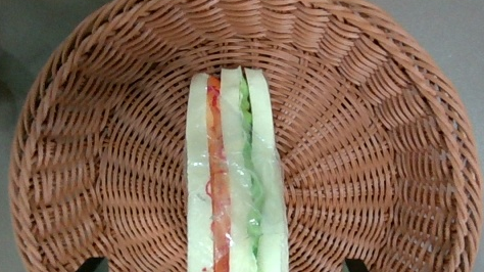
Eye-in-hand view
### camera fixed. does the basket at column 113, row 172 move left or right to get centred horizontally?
Right

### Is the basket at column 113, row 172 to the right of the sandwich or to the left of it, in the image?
Left

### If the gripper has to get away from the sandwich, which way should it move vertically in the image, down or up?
Down

